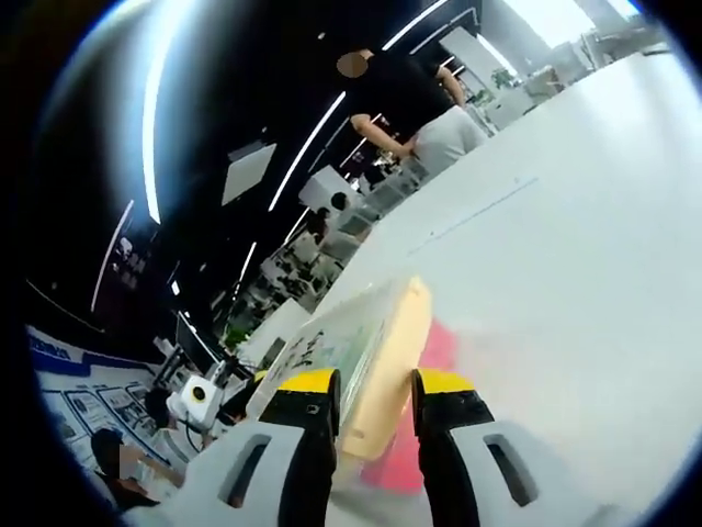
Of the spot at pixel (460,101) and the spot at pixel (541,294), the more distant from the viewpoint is the spot at pixel (460,101).
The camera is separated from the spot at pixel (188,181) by 2.263 m.
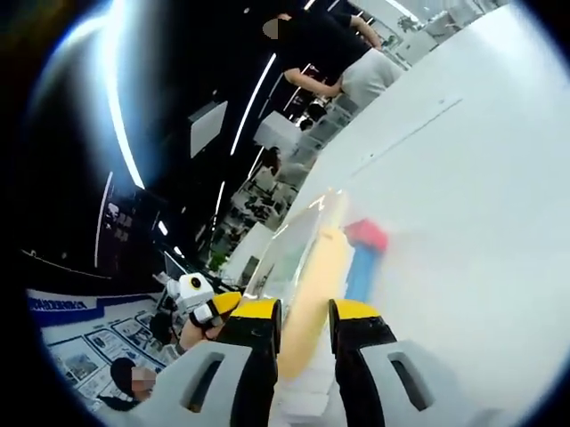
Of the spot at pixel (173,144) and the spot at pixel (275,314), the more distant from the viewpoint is the spot at pixel (173,144).
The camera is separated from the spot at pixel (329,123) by 2.353 m.
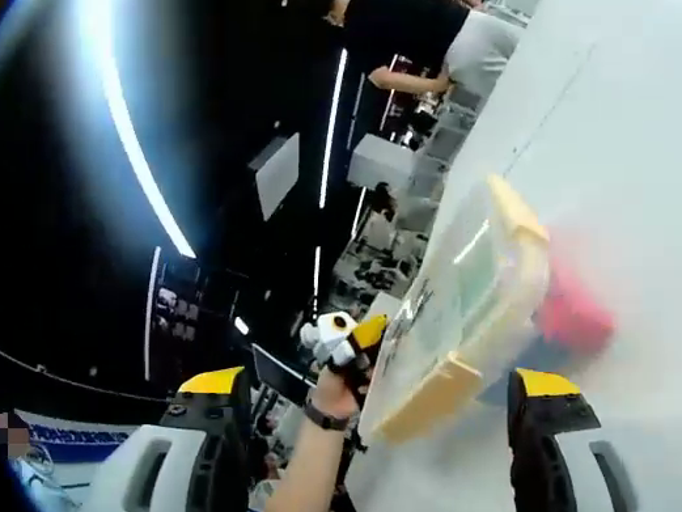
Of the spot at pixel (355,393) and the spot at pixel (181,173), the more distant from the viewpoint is the spot at pixel (181,173).
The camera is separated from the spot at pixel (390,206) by 2.264 m.
